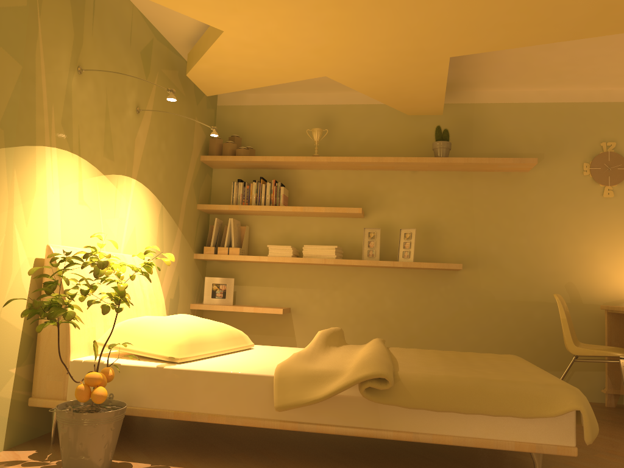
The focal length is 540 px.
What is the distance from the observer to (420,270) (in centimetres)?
432

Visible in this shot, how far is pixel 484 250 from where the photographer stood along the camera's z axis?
426 cm

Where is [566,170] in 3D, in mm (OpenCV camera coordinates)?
(1986, -492, 4218)

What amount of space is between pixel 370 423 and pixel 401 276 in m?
2.28

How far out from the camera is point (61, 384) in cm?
239

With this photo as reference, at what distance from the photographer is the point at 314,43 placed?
3123 millimetres

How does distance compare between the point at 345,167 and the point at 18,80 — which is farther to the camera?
the point at 345,167

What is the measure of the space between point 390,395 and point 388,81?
2.28 m

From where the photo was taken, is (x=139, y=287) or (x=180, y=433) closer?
(x=180, y=433)

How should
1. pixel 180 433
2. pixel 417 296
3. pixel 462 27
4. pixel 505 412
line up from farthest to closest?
1. pixel 417 296
2. pixel 462 27
3. pixel 180 433
4. pixel 505 412

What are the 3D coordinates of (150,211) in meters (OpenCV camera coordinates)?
(-1.07, -0.15, 3.56)

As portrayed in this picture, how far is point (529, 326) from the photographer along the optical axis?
414cm

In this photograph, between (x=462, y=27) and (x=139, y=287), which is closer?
(x=462, y=27)

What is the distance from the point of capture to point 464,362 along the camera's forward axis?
2594 millimetres

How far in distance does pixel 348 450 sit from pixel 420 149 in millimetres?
2644

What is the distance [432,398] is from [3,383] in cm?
178

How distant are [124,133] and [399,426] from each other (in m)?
2.26

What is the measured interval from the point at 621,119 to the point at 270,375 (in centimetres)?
356

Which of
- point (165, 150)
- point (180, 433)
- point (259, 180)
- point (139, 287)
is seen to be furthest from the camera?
point (259, 180)

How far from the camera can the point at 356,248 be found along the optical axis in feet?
14.5

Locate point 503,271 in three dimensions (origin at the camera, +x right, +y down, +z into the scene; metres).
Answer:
(1.50, 0.29, 4.22)

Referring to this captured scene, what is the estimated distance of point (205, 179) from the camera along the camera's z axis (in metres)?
4.53

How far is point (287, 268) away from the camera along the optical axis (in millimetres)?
4498
